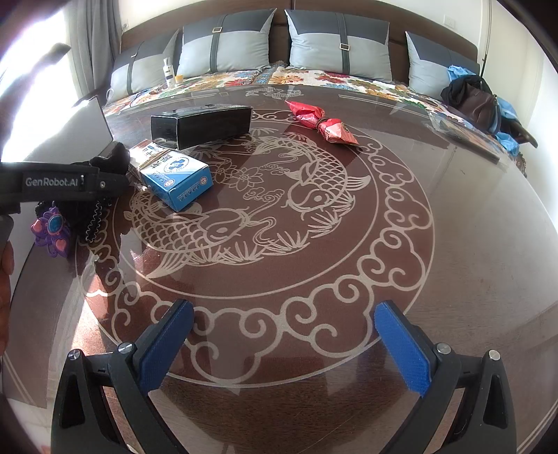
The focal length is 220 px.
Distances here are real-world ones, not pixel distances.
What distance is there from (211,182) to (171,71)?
1052mm

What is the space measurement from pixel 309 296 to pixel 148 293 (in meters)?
0.103

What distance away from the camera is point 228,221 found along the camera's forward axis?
151 mm

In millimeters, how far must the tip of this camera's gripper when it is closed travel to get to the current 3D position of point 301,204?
72

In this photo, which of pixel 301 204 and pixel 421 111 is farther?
pixel 421 111

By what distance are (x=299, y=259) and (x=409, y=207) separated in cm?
11.1

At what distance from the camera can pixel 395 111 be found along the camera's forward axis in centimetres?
31.8

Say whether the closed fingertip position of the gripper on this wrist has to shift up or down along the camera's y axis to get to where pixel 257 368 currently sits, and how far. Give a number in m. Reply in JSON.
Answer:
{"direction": "down", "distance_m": 0.029}

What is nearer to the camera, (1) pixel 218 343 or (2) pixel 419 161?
(1) pixel 218 343

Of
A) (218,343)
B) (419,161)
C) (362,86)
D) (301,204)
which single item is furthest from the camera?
(362,86)

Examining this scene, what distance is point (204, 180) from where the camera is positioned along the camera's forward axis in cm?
15.9

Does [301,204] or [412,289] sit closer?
[412,289]

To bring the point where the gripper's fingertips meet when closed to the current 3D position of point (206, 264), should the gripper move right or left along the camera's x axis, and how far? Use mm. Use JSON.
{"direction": "left", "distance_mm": 49}

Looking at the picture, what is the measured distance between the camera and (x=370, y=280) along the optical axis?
0.123m

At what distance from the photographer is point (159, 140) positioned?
6.92 inches

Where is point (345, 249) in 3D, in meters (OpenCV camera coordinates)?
(0.041, 0.006, 0.137)

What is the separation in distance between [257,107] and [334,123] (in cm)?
15.9

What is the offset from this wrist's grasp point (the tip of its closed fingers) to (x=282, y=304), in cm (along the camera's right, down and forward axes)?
(-0.1, -0.1, -1.4)

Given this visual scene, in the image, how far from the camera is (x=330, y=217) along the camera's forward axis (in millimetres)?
153

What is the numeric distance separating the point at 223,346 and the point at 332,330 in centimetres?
5.9

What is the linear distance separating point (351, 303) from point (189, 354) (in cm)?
9.5

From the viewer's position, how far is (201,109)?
0.577 feet

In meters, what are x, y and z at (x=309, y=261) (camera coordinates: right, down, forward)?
(0.017, 0.014, 0.132)

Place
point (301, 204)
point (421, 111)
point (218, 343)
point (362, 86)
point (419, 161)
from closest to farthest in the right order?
1. point (218, 343)
2. point (301, 204)
3. point (419, 161)
4. point (421, 111)
5. point (362, 86)

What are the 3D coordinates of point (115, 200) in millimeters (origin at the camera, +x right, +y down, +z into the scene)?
(-173, -41, 171)

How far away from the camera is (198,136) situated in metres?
0.176

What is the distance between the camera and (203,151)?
0.692ft
